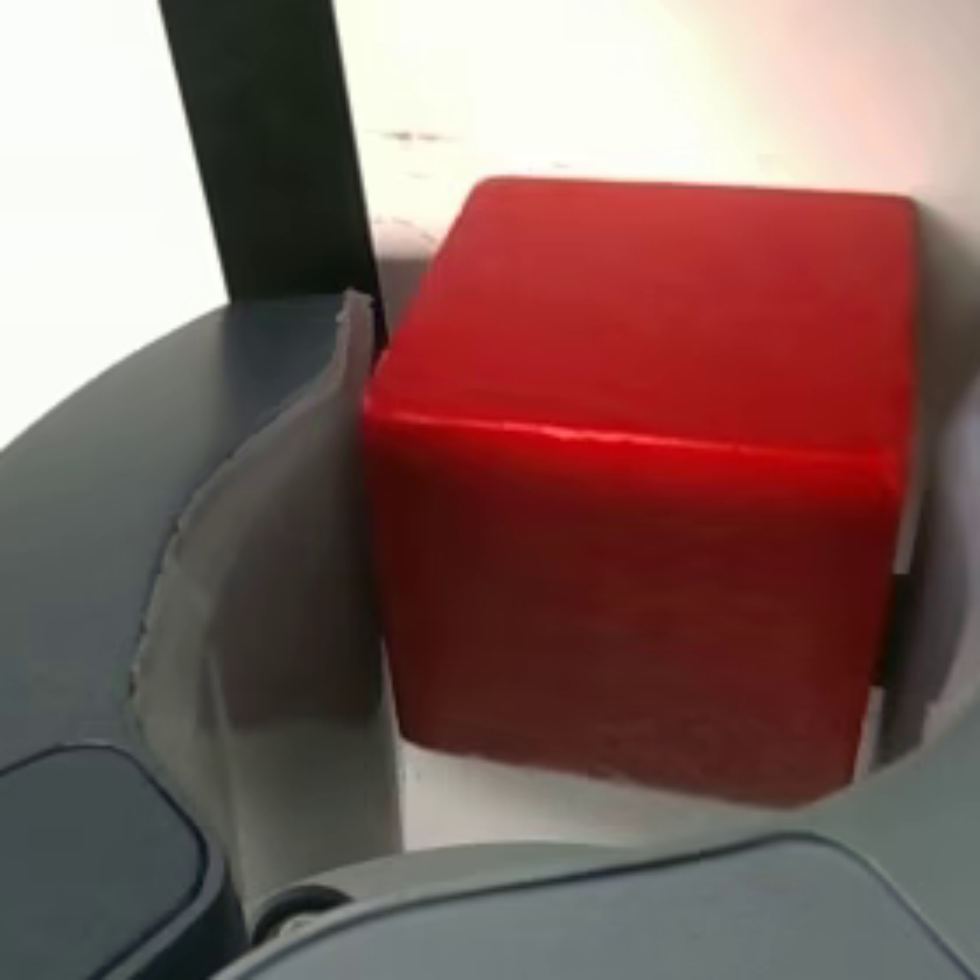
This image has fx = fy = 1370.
The z-distance from the camera to the red cube seen at (638, 397) is 10.2 cm.
The red cube seen at (638, 397) measures 3.9 cm across.
